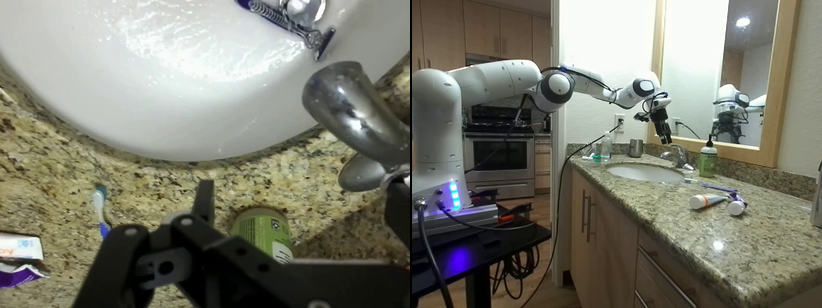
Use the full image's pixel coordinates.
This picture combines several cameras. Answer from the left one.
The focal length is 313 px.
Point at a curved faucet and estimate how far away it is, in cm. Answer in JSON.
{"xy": [371, 124], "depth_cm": 18.6}
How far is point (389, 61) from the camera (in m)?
0.265
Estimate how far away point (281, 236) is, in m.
0.328
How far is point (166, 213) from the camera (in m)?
0.370
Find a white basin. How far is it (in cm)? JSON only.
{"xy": [149, 102], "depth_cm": 36.1}
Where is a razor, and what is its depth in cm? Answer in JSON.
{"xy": [272, 16], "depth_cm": 34.8}
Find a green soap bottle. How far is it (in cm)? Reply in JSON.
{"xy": [264, 233], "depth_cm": 32.5}
